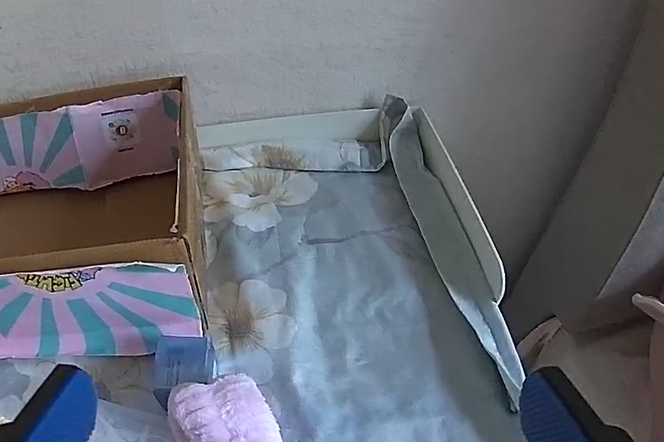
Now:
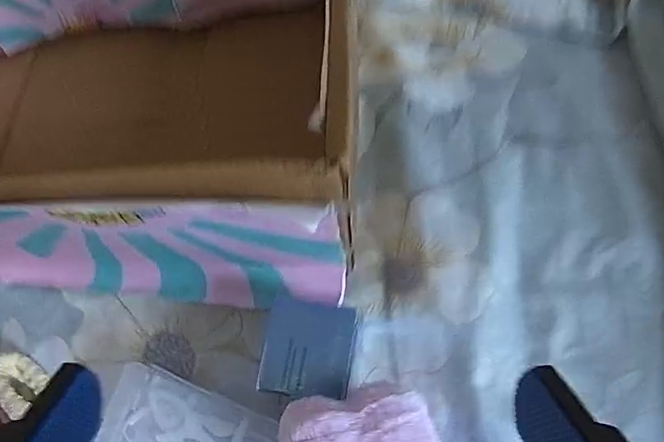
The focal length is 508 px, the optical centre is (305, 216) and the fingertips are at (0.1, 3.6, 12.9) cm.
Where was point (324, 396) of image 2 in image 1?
[193, 382]
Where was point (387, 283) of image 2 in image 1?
[230, 335]
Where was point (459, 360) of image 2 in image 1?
[281, 372]
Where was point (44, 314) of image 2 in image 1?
[2, 380]
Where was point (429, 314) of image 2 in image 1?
[258, 348]
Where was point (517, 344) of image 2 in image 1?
[321, 361]
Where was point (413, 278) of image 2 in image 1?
[246, 329]
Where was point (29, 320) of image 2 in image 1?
out of view
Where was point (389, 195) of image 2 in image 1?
[227, 284]
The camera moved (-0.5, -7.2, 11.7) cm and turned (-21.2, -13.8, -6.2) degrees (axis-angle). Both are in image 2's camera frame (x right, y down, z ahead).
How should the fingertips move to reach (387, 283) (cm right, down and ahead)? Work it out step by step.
Match in image 1: (230, 335)
Lens distortion: small
With the camera's turn undone = (230, 335) rotated by (21.2, 13.8, 6.2) degrees = (352, 142)
Parallax in y = 142 - 283 = -141 px
Pixels from centre = 142 - 216 = -74 px
Depth = (focal length · move down - pixels from centre · move ahead) / parallax = (508 · (-7.2) - (-74) · 11.7) / (-141) = (-3657.6 - (-865.8)) / (-141) = -2791.8 / (-141) = 19.8 cm
Right of the camera = (x - centre x) · depth / focal length = (387 - 305) · 19.8 / 508 = 3.2 cm
Down from the camera = (y - centre y) · depth / focal length = (283 - 216) · 19.8 / 508 = 2.6 cm
From the fingertips = (right, down, depth) - fingertips = (3.2, 2.6, 19.8) - (0.1, 3.6, 12.9) = (3.1, -1.0, 6.9) cm
Would closing now pinch that exact spot? no
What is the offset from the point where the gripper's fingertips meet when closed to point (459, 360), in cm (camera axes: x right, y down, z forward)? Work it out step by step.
Match in image 1: (281, 372)
Lens distortion: small
With the camera's turn undone = (281, 372) rotated by (21.2, 13.8, 6.2) degrees = (398, 183)
Parallax in y = 183 - 360 = -177 px
Pixels from centre = 183 - 216 = -33 px
Depth = (focal length · move down - pixels from centre · move ahead) / parallax = (508 · (-7.2) - (-33) · 11.7) / (-177) = (-3657.6 - (-386.1)) / (-177) = -3271.5 / (-177) = 18.5 cm
Right of the camera ≈ 6.0 cm
Down from the camera ≈ 5.6 cm
From the fingertips = (right, down, depth) - fingertips = (6.0, 5.6, 18.5) - (0.1, 3.6, 12.9) = (5.9, 2.0, 5.6) cm
Would closing now pinch that exact spot? no
